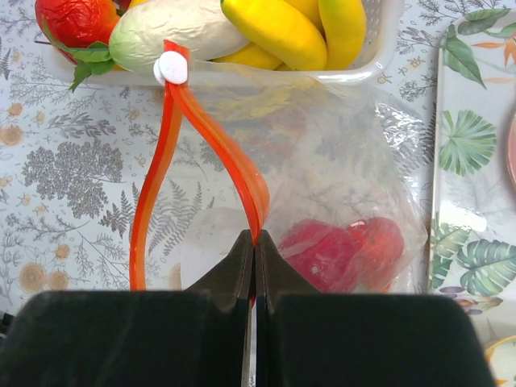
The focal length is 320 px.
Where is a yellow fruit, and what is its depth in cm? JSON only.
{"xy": [343, 16], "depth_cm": 23.2}
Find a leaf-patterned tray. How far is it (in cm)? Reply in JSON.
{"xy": [473, 222], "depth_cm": 32.6}
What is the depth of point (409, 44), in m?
0.36
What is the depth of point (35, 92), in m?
0.45
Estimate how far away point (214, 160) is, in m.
0.39
